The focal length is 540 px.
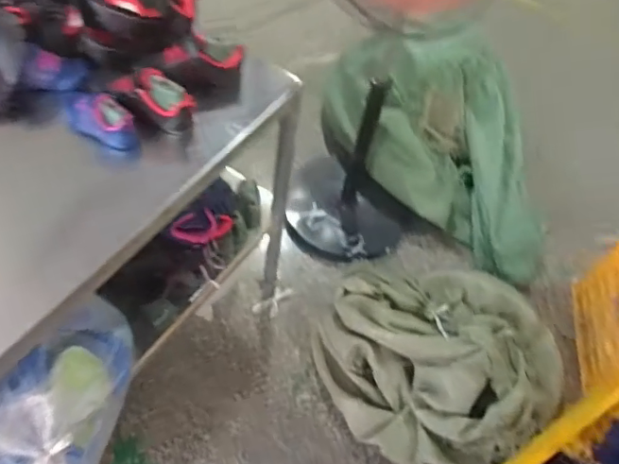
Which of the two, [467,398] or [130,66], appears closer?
[130,66]

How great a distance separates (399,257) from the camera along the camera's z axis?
1.753 m

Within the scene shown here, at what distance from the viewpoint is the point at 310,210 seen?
6.028 ft

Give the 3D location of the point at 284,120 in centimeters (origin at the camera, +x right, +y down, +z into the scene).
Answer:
(-5.3, -23.3, 113.5)

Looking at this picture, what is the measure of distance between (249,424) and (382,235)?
817mm

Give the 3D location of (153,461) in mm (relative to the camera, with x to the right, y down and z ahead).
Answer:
(-393, 578, 1324)

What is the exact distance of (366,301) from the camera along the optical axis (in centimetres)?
148.0

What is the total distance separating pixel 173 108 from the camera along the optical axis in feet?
2.953

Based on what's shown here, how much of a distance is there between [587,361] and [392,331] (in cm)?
56.9

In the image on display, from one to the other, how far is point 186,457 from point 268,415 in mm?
236

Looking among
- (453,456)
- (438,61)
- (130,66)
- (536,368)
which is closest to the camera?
(130,66)

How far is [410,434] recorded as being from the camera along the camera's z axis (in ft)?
4.506

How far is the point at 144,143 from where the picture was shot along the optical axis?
0.978 meters

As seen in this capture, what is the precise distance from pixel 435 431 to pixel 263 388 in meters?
0.457

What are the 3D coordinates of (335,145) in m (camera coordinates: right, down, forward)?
(0.095, -0.322, 2.026)

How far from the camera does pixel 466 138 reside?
175.0cm

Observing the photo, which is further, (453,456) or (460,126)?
(460,126)

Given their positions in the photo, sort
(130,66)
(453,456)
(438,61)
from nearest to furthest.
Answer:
(130,66)
(453,456)
(438,61)

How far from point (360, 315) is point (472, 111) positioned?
0.766 meters

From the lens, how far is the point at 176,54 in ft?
3.142

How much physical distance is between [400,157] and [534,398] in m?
0.783

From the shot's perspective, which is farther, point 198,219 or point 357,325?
point 357,325

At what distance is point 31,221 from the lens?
129.1cm
